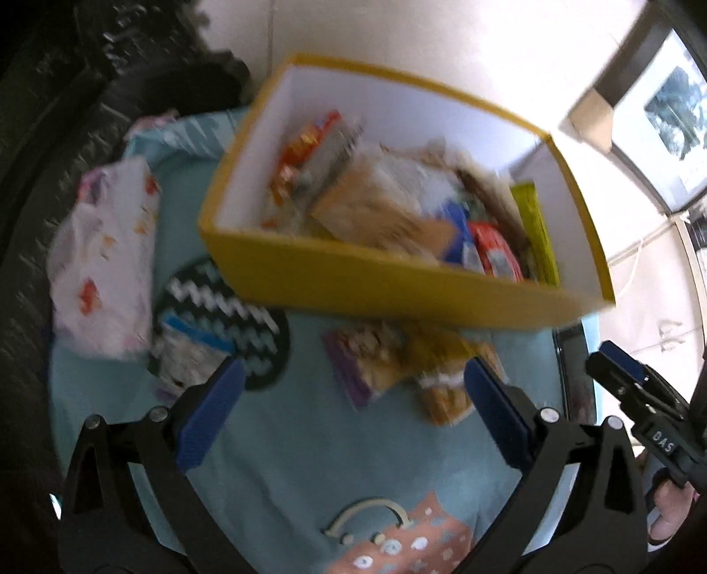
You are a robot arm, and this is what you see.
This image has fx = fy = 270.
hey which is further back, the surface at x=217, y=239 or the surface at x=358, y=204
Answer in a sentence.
The surface at x=358, y=204 is more distant.
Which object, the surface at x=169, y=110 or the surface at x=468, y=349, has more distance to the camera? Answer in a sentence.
The farther one is the surface at x=169, y=110.
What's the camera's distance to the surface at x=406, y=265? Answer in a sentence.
The camera is 12.6 cm from the surface at x=406, y=265.
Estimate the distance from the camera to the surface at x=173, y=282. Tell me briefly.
Around 20.5 cm.
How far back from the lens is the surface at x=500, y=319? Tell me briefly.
Roughly 20.6 cm.
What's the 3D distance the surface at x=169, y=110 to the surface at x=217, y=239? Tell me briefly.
Somewhere around 28.9 cm.
